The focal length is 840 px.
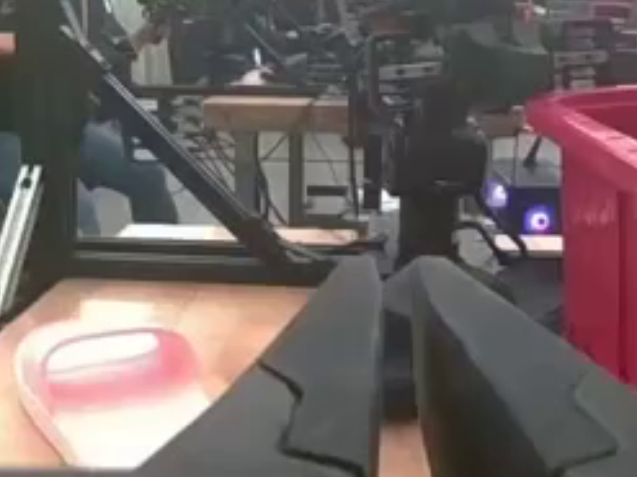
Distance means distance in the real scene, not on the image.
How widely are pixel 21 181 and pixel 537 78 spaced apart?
0.482 metres

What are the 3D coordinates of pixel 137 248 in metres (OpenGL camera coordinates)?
(-0.184, -0.009, -0.858)

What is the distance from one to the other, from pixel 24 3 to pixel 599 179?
0.546 meters

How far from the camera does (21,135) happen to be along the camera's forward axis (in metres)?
0.782

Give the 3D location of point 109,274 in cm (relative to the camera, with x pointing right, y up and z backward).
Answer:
(-20.4, -3.4, -82.2)

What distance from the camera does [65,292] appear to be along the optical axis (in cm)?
78.0

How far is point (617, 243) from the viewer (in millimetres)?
424

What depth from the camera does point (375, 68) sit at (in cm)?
58.5

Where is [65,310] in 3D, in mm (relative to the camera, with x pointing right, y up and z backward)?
(-220, -62, -739)

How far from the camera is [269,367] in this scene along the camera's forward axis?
0.075 m

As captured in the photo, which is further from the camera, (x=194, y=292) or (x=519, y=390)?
(x=194, y=292)

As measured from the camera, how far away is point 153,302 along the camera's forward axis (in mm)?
756

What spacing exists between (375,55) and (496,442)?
0.536 metres

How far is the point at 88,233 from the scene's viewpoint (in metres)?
0.897

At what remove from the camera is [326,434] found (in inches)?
2.52

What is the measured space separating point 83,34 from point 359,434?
2.540 ft

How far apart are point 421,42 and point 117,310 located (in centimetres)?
35.0

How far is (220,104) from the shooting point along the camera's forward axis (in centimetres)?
212.9

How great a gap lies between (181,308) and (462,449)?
67.1cm
